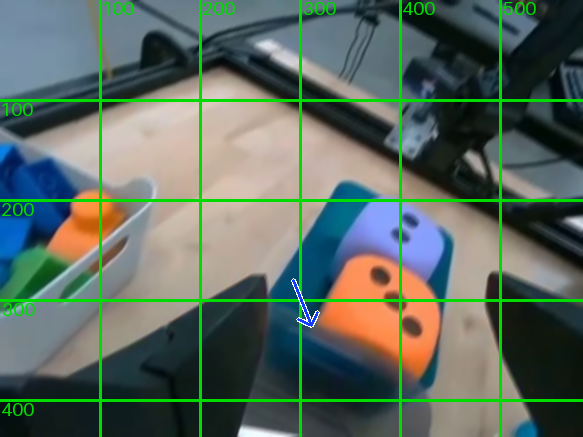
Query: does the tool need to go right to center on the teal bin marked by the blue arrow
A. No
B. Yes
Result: A
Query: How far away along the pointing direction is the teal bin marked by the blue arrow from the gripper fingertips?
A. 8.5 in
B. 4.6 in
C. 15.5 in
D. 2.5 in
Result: B
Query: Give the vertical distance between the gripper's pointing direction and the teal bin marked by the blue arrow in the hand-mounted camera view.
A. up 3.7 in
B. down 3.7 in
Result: B
